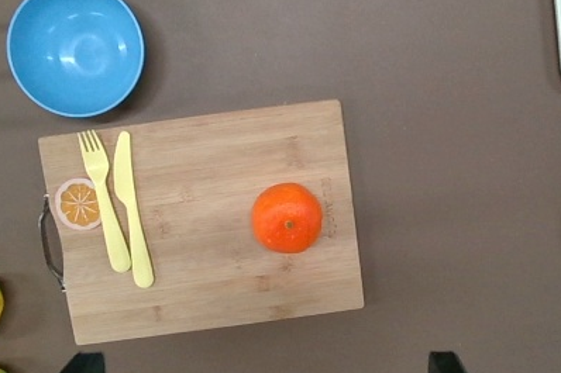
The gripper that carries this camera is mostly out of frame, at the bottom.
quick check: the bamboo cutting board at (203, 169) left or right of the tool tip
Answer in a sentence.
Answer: The lateral correction needed for the bamboo cutting board at (203, 169) is to the left.
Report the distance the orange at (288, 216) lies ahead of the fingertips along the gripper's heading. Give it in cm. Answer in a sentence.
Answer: Measured along the approach axis, the fingertips are short of the orange at (288, 216) by 38.1 centimetres.
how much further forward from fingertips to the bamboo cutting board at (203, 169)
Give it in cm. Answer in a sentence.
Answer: In the pointing direction, the distance still to close between the jaws and the bamboo cutting board at (203, 169) is 43.4 centimetres.
